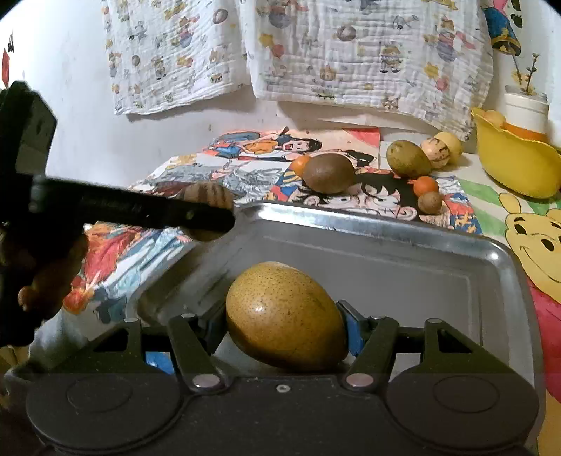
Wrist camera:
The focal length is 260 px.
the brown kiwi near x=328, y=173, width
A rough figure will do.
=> I'd estimate 65 mm.
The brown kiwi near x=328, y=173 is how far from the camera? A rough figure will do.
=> The depth is 297 mm.
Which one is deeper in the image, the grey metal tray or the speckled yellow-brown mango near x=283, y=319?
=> I think the grey metal tray.
